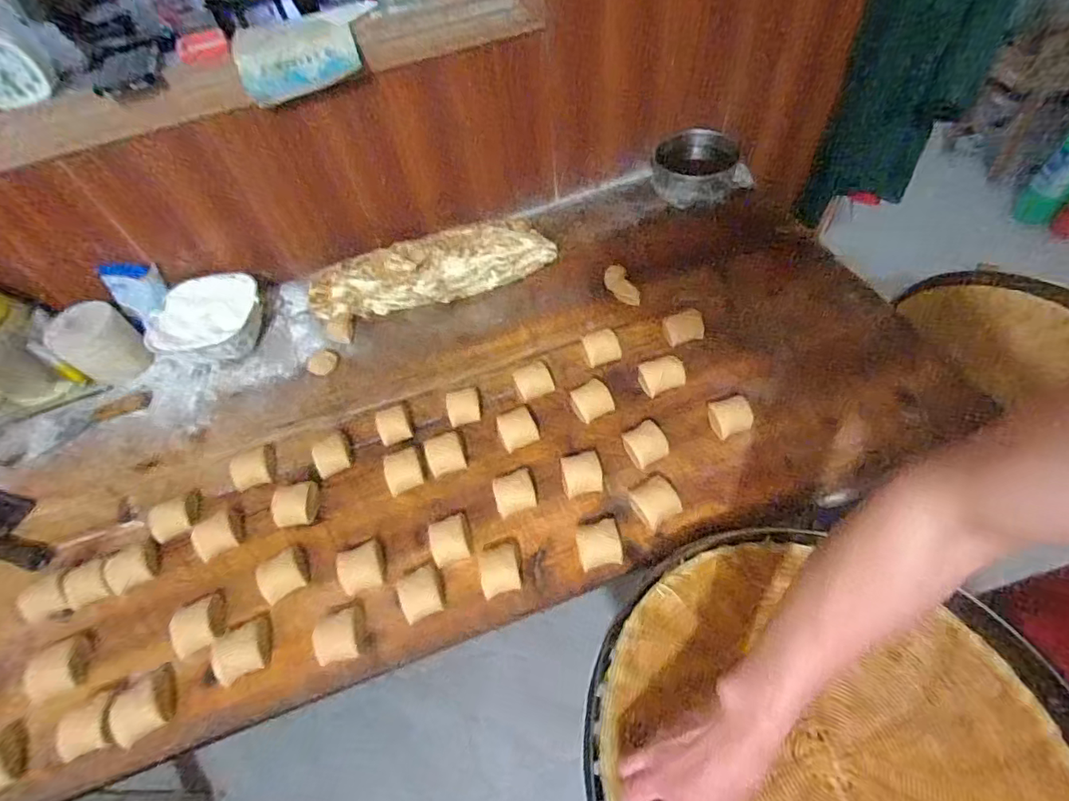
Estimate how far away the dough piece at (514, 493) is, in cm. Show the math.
Opposite edges: (494, 500), (534, 485)
Physical span ≈ 5.9 cm
Apparent span = √((534 − 494)² + (500 − 485)²) = 43 px
Focal length ≈ 500 px
Depth = focal length × physical span / apparent span = 500 × 5.9 / 43 = 68.6 cm
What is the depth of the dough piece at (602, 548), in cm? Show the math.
Opposite edges: (594, 522), (604, 566)
Physical span ≈ 5.9 cm
Apparent span = √((604 − 594)² + (566 − 522)²) = 45 px
Depth = focal length × physical span / apparent span = 500 × 5.9 / 45 = 65.6 cm
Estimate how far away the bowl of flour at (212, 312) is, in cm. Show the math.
Opposite edges: (145, 327), (263, 326)
Physical span ≈ 22.0 cm
Apparent span = √((263 − 145)² + (327 − 326)²) = 118 px
Depth = focal length × physical span / apparent span = 500 × 22.0 / 118 = 93.2 cm
